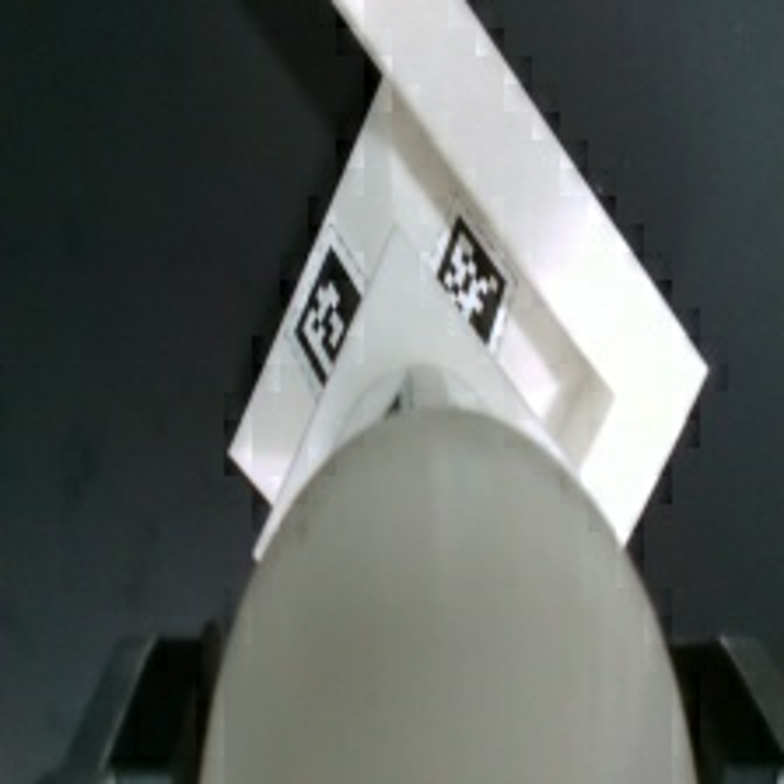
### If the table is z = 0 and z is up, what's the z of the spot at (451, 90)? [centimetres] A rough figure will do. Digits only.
3

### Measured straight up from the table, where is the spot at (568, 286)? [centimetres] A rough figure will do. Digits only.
3

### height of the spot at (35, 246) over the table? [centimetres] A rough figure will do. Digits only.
0

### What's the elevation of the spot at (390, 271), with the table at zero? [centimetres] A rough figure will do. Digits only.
6

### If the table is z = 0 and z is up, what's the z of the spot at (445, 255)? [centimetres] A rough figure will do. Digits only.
2

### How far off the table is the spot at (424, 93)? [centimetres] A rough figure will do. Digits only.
3

